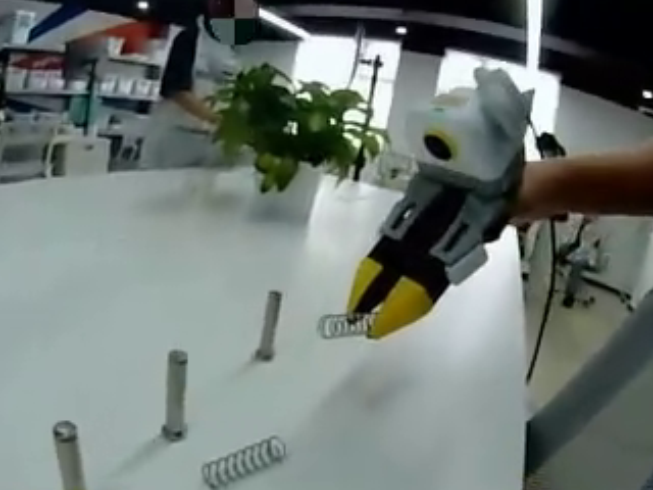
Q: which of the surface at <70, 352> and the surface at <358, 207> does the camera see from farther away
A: surface at <358, 207>
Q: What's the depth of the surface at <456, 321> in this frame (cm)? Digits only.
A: 52.3
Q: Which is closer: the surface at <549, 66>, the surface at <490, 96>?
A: surface at <490, 96>
